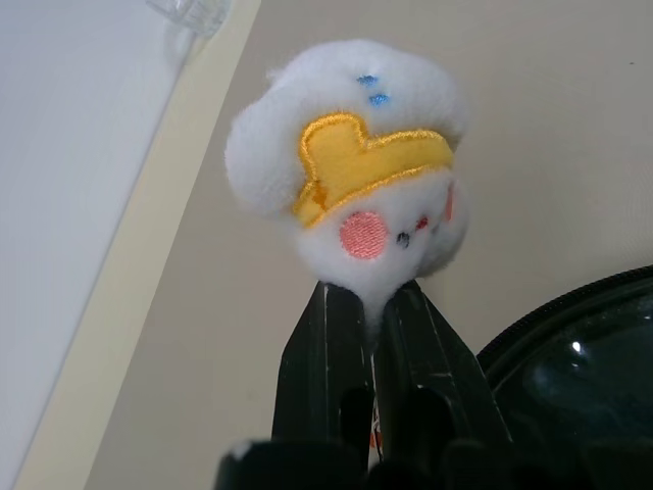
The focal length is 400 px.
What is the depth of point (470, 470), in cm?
5.3
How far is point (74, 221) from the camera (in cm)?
48.8
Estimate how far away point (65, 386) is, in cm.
42.9
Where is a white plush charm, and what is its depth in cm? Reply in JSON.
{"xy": [343, 152], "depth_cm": 7.7}
